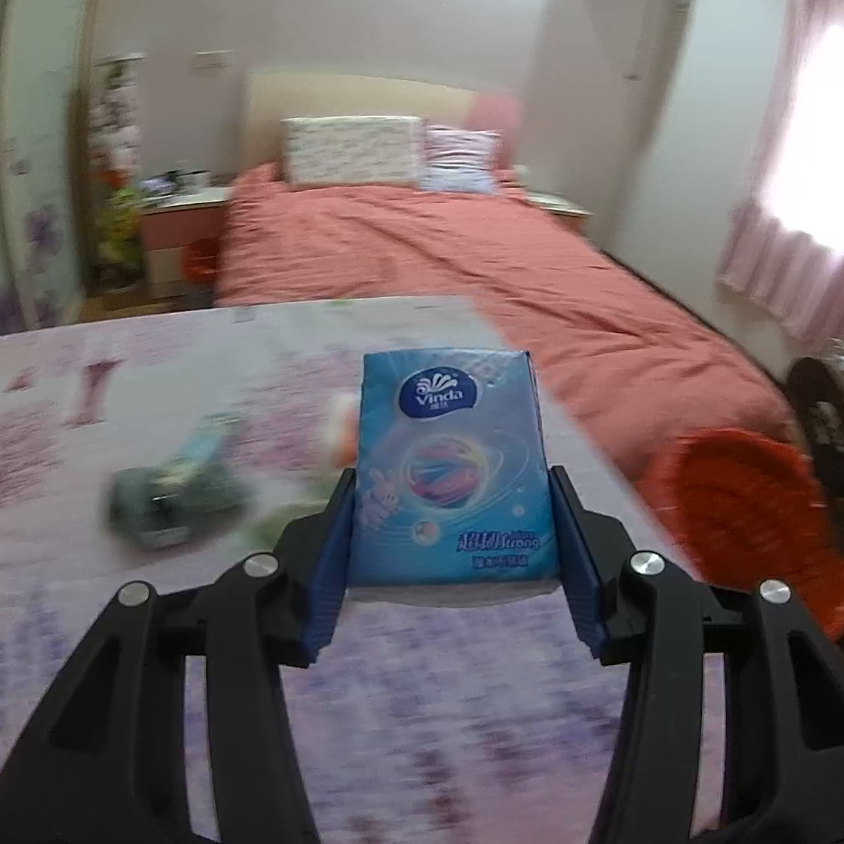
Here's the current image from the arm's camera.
In three-dimensional space, how far apart are the tissue pack @ x=452, y=503 and the orange bin @ x=735, y=497? Use a full sentence. Answer: The straight-line distance between the tissue pack @ x=452, y=503 and the orange bin @ x=735, y=497 is 51.2cm.
Say which is nearer to the lens: the tissue pack or the orange bin @ x=735, y=497. Use a full sentence. Answer: Between the tissue pack and the orange bin @ x=735, y=497, the lens is nearest to the tissue pack.
Does a 11cm opening suffice to grasp the tissue pack across its width? Write 1 for yes and 0 for no. Answer: 1
